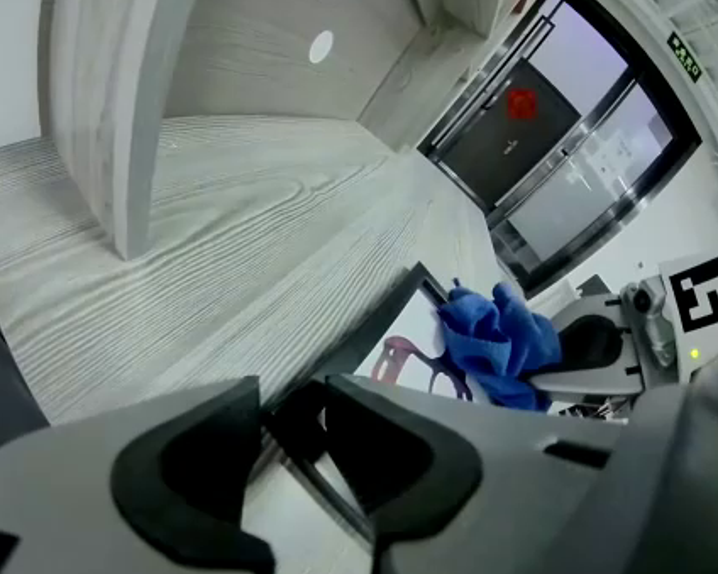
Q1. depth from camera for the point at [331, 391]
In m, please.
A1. Approximately 0.108 m

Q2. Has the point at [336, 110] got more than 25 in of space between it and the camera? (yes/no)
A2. No

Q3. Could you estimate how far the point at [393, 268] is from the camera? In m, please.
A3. Approximately 0.238 m

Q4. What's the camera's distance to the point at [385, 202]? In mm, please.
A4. Approximately 325 mm

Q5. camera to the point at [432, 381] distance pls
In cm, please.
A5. Approximately 17.2 cm

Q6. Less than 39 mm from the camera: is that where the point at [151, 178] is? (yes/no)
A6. No

